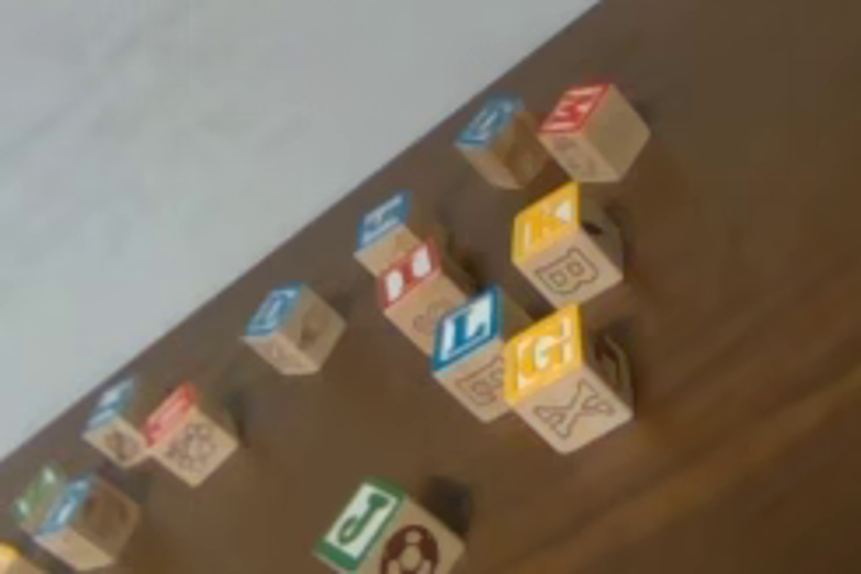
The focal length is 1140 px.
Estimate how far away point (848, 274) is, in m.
0.347
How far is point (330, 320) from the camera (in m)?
0.534
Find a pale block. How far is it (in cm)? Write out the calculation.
Pixel: (568, 379)
Edges: (533, 326), (600, 437)
Size in pixels = √((600 - 533)² + (437 - 326)²) = 130 px
True size ≈ 4.1 cm
Distance from the camera = focal length · true size / size in pixels = 1140 · 4.1 / 130 = 36.0 cm
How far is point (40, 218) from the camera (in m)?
0.636
